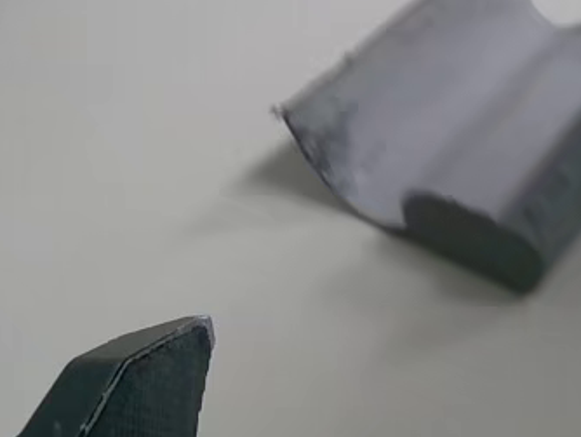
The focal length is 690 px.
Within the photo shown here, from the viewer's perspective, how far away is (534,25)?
0.335m

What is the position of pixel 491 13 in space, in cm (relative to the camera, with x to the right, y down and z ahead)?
(9.5, -9.7, 32.4)

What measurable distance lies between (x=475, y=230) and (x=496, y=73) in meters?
0.125

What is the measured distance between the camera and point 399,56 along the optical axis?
11.52 inches

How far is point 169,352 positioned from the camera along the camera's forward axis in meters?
0.085

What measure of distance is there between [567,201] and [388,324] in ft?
0.237

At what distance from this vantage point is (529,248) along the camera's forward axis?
20.4 cm

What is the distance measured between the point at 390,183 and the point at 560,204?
0.086m

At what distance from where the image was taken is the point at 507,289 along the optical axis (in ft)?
0.762

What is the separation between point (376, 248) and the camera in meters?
0.260

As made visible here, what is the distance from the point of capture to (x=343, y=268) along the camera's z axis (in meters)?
0.256

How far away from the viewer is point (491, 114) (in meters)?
0.301

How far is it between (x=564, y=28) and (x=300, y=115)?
0.155m

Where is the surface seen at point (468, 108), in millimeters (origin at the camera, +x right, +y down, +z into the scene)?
(80, -49, 307)

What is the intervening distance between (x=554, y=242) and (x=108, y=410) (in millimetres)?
175

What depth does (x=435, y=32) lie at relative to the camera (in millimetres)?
303

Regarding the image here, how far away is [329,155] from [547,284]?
100 mm

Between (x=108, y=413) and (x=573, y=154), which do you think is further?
(x=573, y=154)

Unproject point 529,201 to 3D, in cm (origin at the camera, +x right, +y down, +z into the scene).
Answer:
(7.7, -0.6, 21.5)
